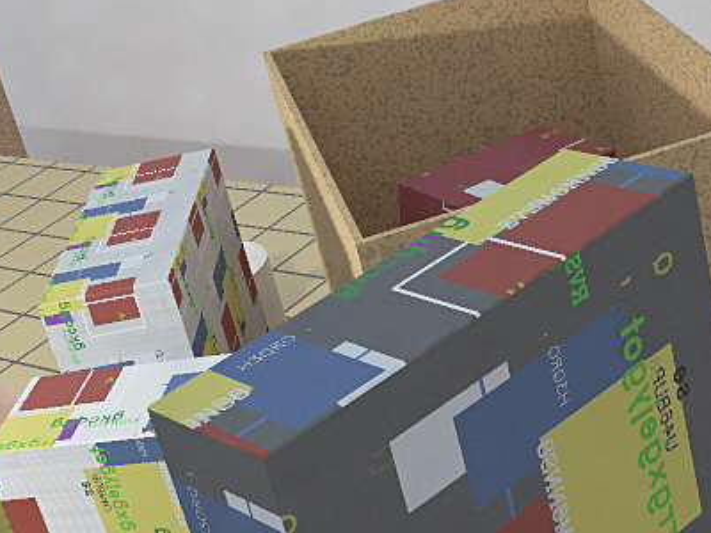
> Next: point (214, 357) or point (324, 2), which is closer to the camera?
Point (214, 357) is nearer the lens.
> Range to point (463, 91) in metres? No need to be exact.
I'd say 1.05m.
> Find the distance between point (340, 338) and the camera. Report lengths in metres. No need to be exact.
0.50m from the camera.
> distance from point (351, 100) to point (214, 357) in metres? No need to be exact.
About 0.33m, straight-line.
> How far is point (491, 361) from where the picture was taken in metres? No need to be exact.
It's 0.50m away.
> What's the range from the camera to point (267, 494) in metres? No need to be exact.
Roughly 0.46m from the viewpoint.
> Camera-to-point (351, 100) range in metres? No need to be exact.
Around 1.04m.
